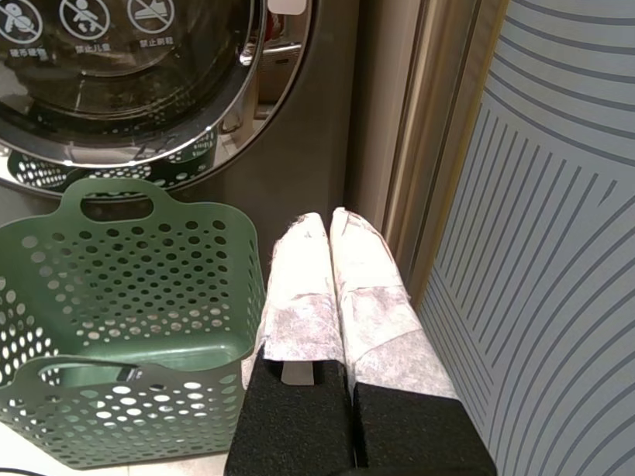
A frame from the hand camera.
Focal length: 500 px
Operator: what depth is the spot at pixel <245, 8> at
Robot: about 0.603 m
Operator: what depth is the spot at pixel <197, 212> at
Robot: about 0.706 m
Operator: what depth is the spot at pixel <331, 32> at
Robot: about 0.655 m
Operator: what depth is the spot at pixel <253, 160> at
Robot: about 0.748 m
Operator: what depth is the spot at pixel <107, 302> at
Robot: about 0.793 m
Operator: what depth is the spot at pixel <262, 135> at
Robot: about 0.712 m
